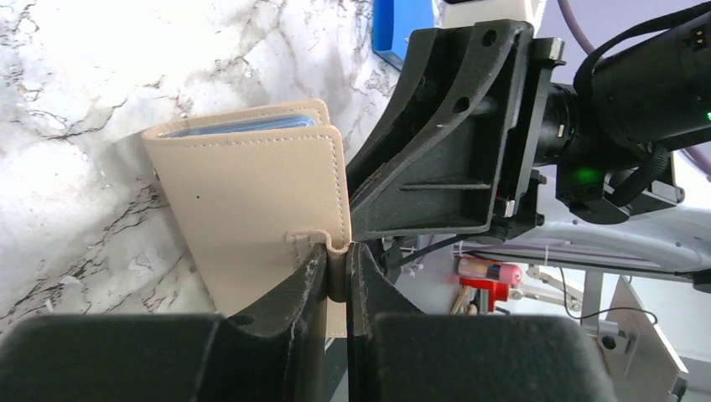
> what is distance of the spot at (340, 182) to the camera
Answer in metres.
Approximately 0.139 metres
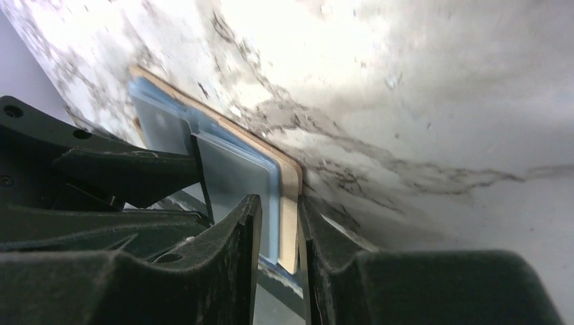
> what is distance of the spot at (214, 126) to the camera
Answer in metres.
Approximately 0.166 metres
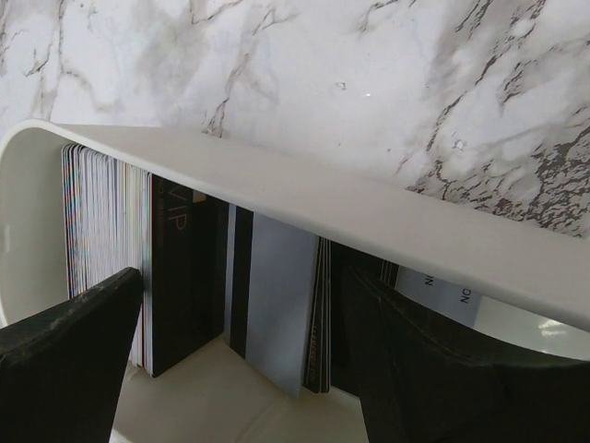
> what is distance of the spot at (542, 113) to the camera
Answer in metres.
Approximately 0.135 metres
